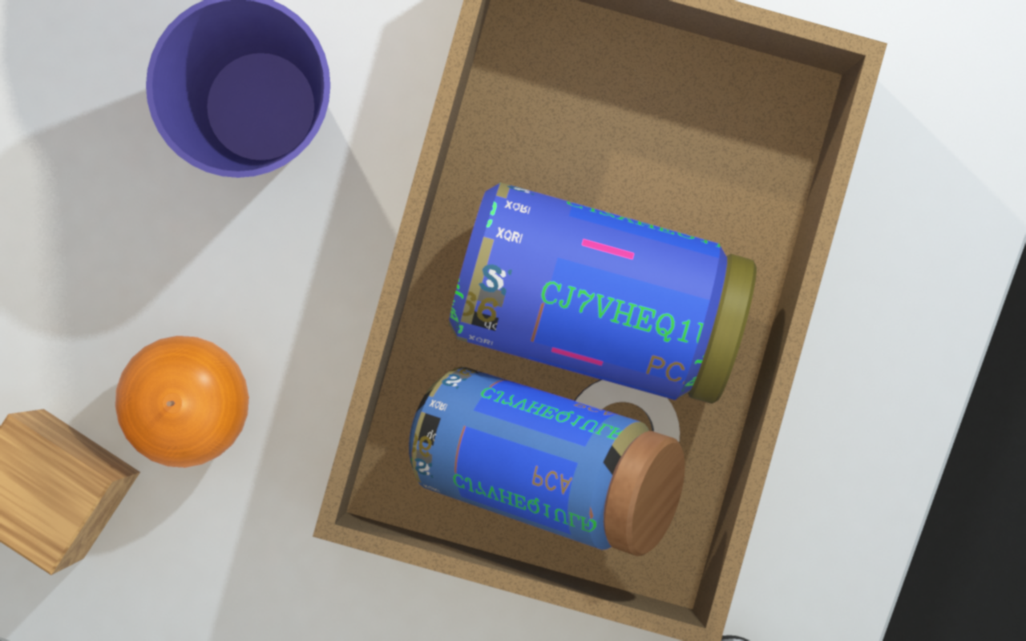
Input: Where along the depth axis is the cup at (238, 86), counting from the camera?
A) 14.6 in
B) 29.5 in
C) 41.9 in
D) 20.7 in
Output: C)
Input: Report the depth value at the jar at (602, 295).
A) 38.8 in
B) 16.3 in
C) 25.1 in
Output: A)
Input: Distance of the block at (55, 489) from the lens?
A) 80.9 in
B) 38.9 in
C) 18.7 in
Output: B)
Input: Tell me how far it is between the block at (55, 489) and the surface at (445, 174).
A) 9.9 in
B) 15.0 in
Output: A)
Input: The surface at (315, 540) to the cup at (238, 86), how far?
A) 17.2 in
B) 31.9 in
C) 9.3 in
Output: C)
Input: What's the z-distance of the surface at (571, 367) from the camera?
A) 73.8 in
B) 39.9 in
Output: B)
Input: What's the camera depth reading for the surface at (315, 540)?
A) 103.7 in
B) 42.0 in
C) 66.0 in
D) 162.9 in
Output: B)
